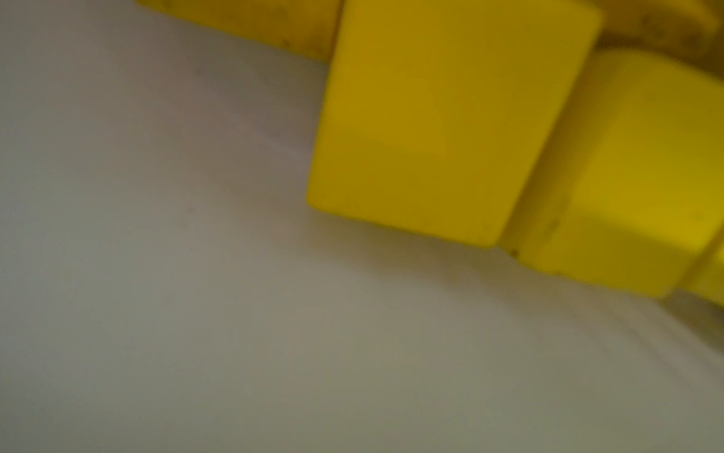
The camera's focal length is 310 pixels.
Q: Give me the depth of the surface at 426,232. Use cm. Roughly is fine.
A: Roughly 5 cm
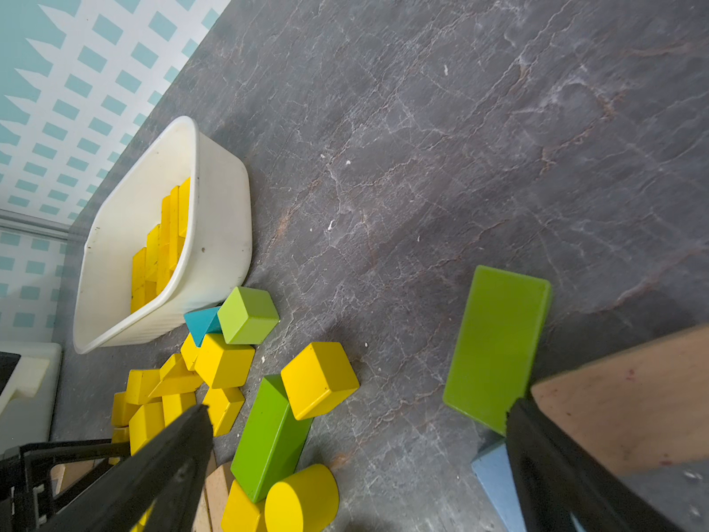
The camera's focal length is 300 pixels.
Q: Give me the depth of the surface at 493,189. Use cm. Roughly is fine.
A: Roughly 16 cm
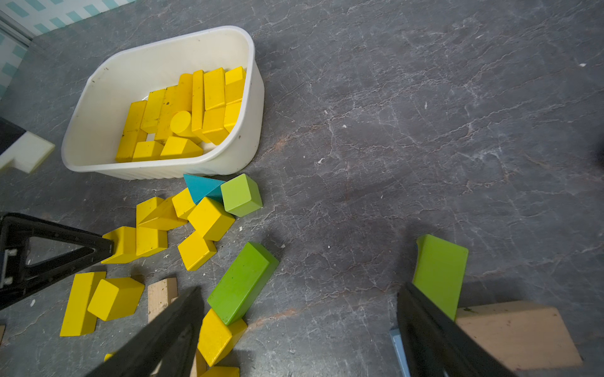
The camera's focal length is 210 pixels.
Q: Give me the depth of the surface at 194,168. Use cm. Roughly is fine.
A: Roughly 22 cm
